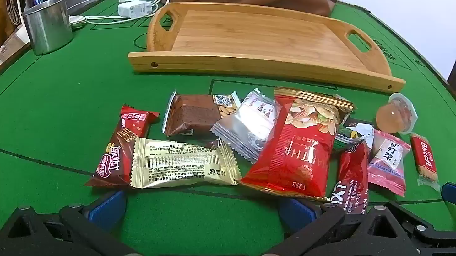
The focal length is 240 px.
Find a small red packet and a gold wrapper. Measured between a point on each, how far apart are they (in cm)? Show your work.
Small red packet: at (113, 171), depth ≈ 15.6 cm
Gold wrapper: at (160, 163), depth ≈ 16.5 cm
Offset across the image ≈ 3.4 cm
Depth offset = 16.5 - 15.6 = 0.9 cm
Straight-line distance = √(offset across the image² + depth offset²) = √(3.4² + 0.9²) = 3.5 cm
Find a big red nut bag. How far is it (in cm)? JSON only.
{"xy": [291, 165], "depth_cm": 13.2}
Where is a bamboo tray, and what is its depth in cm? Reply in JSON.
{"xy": [217, 38], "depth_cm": 32.5}
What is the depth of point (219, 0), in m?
0.428
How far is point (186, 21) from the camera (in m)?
0.382
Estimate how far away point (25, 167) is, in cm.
17.2
